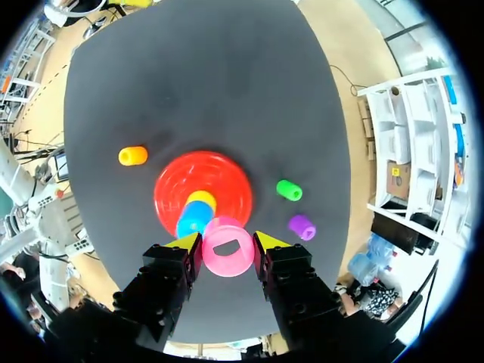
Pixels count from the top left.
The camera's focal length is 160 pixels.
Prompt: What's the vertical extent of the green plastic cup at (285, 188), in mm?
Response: 52

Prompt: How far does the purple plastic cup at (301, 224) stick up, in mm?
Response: 53

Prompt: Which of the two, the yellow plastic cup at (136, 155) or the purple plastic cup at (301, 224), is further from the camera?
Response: purple plastic cup

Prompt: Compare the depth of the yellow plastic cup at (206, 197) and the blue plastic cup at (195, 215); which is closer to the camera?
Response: blue plastic cup

